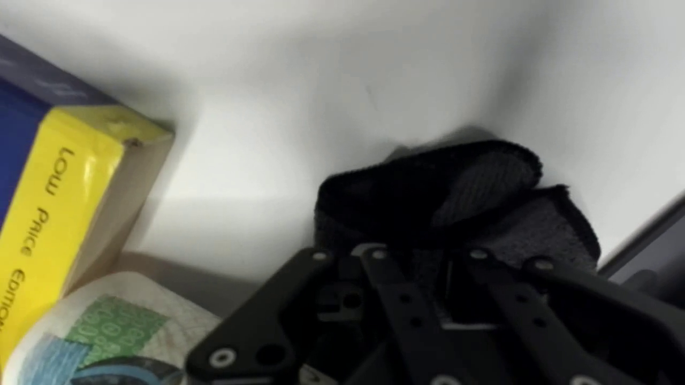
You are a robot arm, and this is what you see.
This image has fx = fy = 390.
**Give me the range from the camera to the dark grey towel located at (486,181).**
15.7 cm

**Compute the depth of the white table located at (257,220) in camera coordinates.**
17.6 cm

**Which sits closer to the camera, the point at (86,195) or the point at (520,98), in this frame?**
the point at (86,195)

**Compare the point at (40,223) with the point at (291,72): which one is closer to the camera?**
the point at (40,223)

**Work out how far the point at (521,96) is from the camera's viewpoint.**
16.1 cm

**For this image, determine the depth of the point at (242,27).**
15.2 cm

**Range to the point at (472,163)?**
15.8 cm

